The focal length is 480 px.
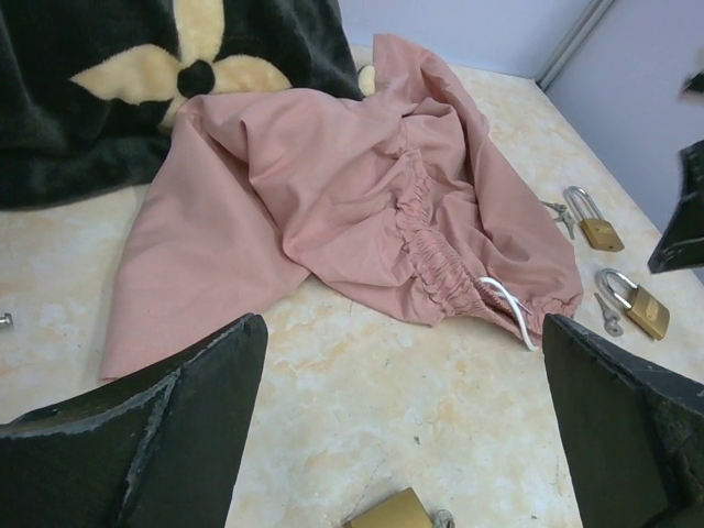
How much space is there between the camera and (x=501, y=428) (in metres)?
0.385

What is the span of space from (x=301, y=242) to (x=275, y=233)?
0.072 ft

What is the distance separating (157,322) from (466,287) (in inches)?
9.24

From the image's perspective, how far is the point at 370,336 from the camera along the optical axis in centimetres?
39.5

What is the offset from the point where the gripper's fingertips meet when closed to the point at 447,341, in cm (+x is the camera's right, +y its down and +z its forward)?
(7.0, 5.0, 27.2)

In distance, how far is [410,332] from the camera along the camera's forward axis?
1.352ft

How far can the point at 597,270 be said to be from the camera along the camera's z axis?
582 mm

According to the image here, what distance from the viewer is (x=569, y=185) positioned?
27.30 inches

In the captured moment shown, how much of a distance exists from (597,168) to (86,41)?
740mm

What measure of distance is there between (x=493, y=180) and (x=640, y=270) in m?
0.292

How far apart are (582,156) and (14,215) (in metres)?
0.768

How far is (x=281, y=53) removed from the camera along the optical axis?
1.310 feet

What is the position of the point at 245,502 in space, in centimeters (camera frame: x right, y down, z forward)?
(-6.3, 14.2, 29.1)

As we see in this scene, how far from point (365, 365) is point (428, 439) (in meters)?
0.074

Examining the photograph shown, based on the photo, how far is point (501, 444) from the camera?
1.232 feet

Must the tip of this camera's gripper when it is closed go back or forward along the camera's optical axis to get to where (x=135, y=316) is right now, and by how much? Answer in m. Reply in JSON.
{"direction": "forward", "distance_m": 0.164}

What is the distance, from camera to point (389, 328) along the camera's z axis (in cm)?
40.7

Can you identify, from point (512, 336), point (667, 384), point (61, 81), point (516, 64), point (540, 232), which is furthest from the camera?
point (516, 64)

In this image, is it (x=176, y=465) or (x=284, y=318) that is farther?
(x=284, y=318)

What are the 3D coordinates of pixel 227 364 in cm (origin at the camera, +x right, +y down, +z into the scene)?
(-3.0, 2.5, 11.9)

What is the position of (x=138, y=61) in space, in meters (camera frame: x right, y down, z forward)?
(-0.145, -0.138, 0.339)

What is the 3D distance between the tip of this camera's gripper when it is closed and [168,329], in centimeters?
21.4

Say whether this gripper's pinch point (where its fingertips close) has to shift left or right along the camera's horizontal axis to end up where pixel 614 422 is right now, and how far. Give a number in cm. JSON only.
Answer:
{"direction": "right", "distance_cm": 3.8}

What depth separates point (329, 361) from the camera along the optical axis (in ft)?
1.208

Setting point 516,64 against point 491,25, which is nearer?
point 491,25

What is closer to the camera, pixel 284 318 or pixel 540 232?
pixel 284 318

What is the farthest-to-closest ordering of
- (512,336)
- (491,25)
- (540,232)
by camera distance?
(491,25) > (540,232) > (512,336)
